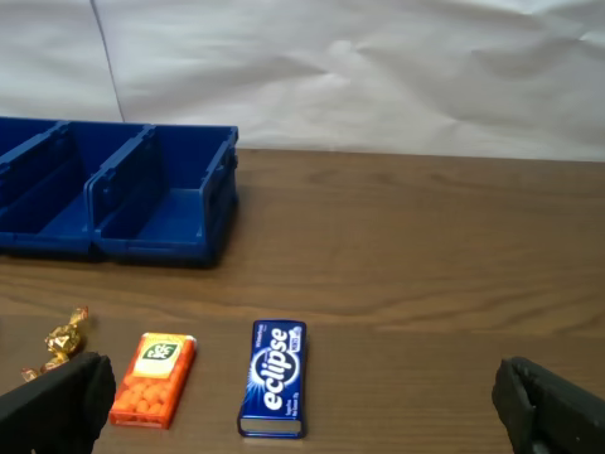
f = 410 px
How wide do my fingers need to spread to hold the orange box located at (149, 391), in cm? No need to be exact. 4
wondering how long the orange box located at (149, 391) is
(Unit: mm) 62
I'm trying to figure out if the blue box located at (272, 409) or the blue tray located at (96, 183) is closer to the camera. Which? blue box
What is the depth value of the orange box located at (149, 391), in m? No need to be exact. 0.26
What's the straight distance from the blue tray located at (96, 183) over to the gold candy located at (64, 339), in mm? 130
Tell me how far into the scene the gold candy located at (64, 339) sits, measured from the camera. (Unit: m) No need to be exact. 0.29
